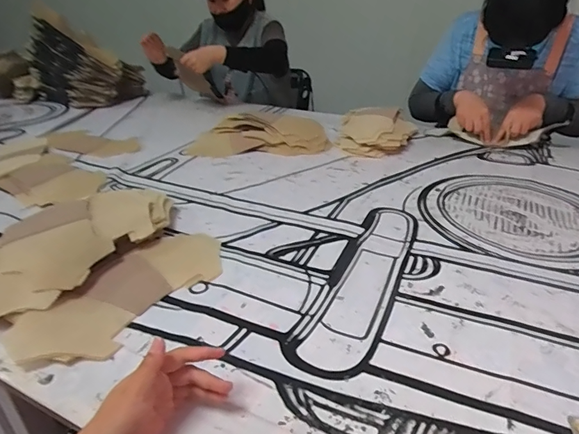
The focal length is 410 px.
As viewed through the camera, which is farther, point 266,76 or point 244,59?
point 266,76

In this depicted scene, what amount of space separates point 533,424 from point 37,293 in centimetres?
61.5

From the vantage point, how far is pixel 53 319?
54.8 cm

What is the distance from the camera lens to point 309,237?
755 millimetres

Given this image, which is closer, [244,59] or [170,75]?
[244,59]

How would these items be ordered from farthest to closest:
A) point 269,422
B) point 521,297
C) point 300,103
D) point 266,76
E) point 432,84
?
point 300,103, point 266,76, point 432,84, point 521,297, point 269,422

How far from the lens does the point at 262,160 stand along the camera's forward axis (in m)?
1.089

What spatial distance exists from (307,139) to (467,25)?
638 millimetres

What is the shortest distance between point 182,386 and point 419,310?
1.099 feet

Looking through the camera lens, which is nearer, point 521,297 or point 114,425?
point 114,425

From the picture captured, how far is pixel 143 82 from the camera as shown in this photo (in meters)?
1.768

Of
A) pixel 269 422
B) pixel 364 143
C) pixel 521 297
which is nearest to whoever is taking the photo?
pixel 269 422

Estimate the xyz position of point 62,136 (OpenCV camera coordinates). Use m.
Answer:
(-0.674, -0.239, 1.227)

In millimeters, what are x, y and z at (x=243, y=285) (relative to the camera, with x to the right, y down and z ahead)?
(-71, 106, 638)

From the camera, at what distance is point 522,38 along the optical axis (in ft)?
3.380

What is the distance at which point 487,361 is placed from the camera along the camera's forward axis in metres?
0.503

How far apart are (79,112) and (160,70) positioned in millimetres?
363

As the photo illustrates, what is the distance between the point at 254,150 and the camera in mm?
1146

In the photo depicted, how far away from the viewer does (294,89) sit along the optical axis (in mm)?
2203

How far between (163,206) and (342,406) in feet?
1.675

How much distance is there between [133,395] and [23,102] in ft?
6.097

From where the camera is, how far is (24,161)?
1073 mm

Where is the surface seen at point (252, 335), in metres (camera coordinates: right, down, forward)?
(-0.048, 0.156, 0.543)
